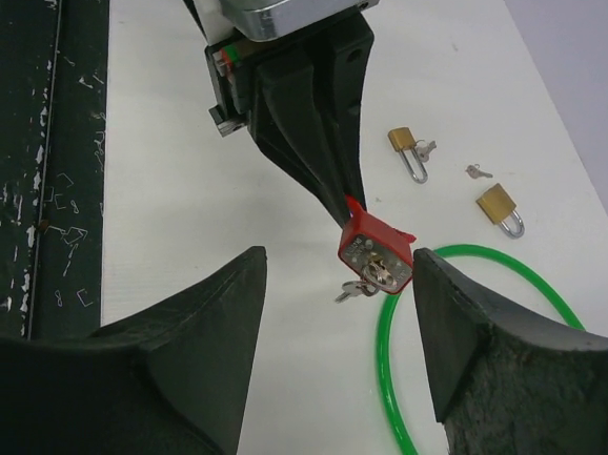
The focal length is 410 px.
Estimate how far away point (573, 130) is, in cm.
70.2
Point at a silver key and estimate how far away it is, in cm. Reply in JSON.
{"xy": [424, 150], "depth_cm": 51.7}
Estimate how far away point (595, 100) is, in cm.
66.7
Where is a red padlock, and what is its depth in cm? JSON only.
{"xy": [370, 242], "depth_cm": 17.3}
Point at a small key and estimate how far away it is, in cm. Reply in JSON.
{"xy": [473, 170], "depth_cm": 54.8}
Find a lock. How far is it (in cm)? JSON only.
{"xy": [497, 203], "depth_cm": 52.0}
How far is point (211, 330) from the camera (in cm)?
8.9
